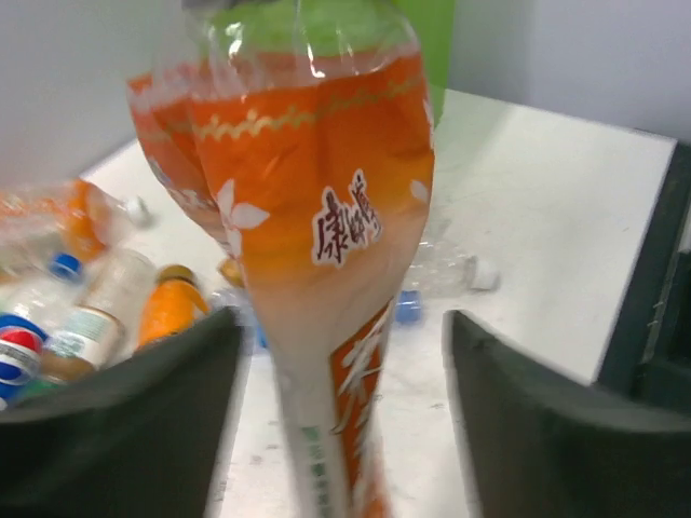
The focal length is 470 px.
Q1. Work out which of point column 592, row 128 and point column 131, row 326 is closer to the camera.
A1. Point column 131, row 326

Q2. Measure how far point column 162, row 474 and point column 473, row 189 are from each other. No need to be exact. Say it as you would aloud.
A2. Fifty-five centimetres

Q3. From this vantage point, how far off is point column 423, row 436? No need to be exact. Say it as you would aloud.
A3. Thirty-eight centimetres

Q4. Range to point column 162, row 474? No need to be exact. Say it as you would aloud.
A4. Seven centimetres

